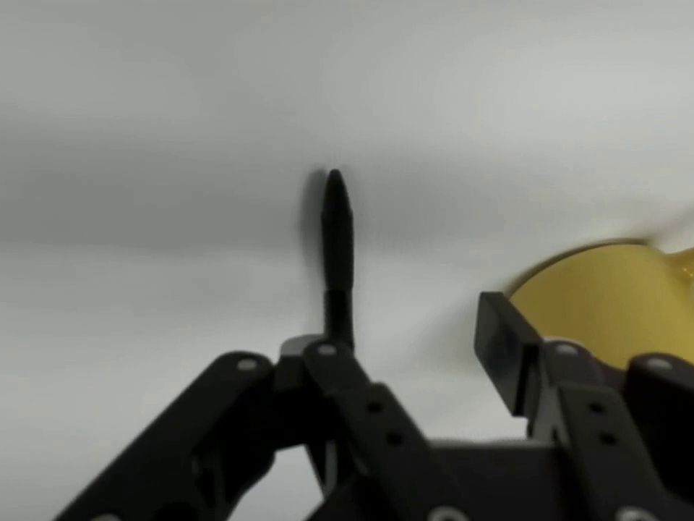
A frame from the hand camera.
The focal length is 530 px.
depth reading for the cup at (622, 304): 21.3 cm.
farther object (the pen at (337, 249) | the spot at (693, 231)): The spot at (693, 231).
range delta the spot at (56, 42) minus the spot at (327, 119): -3.2 cm.
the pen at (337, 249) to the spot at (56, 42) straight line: 11.2 cm.
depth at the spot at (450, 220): 20.9 cm.
